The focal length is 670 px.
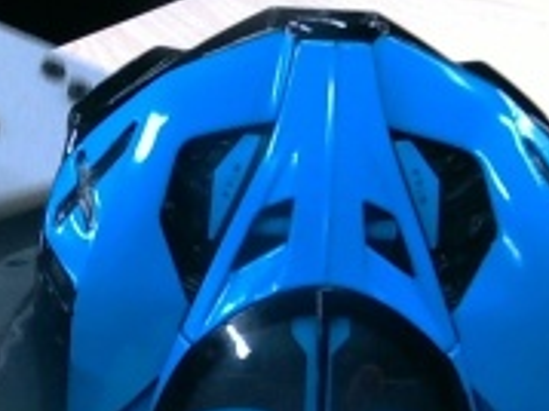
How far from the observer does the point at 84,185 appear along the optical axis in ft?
0.235

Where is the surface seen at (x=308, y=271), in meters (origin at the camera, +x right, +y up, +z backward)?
(0.003, -0.007, -0.068)

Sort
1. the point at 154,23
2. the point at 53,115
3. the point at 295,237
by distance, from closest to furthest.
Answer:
the point at 295,237 < the point at 53,115 < the point at 154,23

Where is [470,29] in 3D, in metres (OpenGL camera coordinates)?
(0.122, 0.110, -0.431)

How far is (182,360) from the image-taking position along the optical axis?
0.070 meters

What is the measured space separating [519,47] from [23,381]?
15.44 inches

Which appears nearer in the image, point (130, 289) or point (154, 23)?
point (130, 289)

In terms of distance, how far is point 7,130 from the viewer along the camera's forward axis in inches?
4.24

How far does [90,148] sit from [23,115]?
45 millimetres

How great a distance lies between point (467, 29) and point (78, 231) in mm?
404

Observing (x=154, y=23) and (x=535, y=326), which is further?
(x=154, y=23)

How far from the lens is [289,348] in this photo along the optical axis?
0.226 feet

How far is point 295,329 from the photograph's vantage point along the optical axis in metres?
0.069

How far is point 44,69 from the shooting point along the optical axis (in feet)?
0.393

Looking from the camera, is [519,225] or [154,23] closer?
[519,225]

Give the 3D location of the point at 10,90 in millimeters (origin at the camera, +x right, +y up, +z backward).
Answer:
(-45, 20, -112)

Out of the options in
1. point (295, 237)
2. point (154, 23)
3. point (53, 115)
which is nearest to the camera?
point (295, 237)

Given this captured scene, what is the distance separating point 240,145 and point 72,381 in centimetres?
3.2

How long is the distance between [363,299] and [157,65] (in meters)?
0.034

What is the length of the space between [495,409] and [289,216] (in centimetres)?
3.1

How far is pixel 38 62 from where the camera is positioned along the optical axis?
0.391 ft

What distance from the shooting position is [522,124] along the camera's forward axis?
7.4 cm

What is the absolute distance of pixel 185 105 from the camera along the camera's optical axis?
0.236 feet
